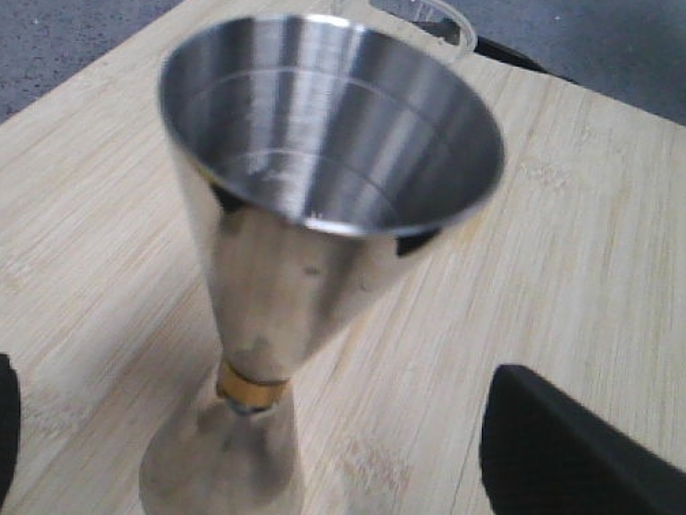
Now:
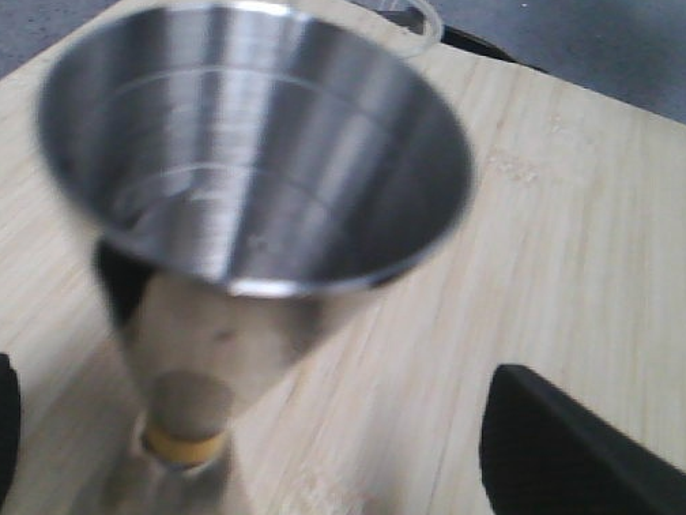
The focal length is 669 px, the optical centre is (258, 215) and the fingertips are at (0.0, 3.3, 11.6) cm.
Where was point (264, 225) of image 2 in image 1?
[326, 203]
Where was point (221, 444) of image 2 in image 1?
[282, 392]
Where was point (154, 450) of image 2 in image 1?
[226, 394]
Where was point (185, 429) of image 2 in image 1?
[255, 371]
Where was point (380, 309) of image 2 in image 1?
[416, 298]
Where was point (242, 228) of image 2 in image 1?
[307, 205]
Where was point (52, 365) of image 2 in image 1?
[122, 334]
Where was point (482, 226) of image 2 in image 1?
[512, 227]
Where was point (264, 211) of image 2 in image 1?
[326, 192]
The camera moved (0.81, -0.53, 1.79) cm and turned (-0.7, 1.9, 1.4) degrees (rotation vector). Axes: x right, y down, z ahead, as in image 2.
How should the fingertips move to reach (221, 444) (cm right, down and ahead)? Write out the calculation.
Same point in image 1: (282, 392)
Lens distortion: small
Without the rotation = (282, 392) rotated by (0.7, -1.9, -1.4) degrees = (264, 383)
Disparity in y = 383 - 444 = -61 px
Pixels from centre = 383 - 215 = 168 px
Depth = (focal length * move down - pixels from centre * move ahead) / disparity = (669 * (-0.53) - 168 * 1.79) / (-61) = (-354.57 - 300.72) / (-61) = -655.29 / (-61) = 10.7 cm
Right of the camera = (x - centre x) * depth / focal length = (221 - 258) * 10.7 / 669 = -0.6 cm
Down from the camera = (y - centre y) * depth / focal length = (444 - 215) * 10.7 / 669 = 3.7 cm
Offset = (right, down, depth) - fingertips = (-0.6, 3.7, 10.7) - (0.0, 3.3, 11.6) = (-0.6, 0.4, -0.9) cm
Is that point where the fingertips would close? yes
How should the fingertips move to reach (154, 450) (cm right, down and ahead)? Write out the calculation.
Same point in image 1: (226, 394)
Lens distortion: small
Without the rotation = (226, 394) rotated by (0.7, -1.9, -1.4) degrees = (208, 387)
Disparity in y = 387 - 450 = -63 px
Pixels from centre = 387 - 215 = 172 px
Depth = (focal length * move down - pixels from centre * move ahead) / disparity = (669 * (-0.53) - 172 * 1.79) / (-63) = (-354.57 - 307.88) / (-63) = -662.45 / (-63) = 10.5 cm
Right of the camera = (x - centre x) * depth / focal length = (154 - 258) * 10.5 / 669 = -1.6 cm
Down from the camera = (y - centre y) * depth / focal length = (450 - 215) * 10.5 / 669 = 3.7 cm
Offset = (right, down, depth) - fingertips = (-1.6, 3.7, 10.5) - (0.0, 3.3, 11.6) = (-1.6, 0.4, -1.1) cm
Is that point where the fingertips would close? yes
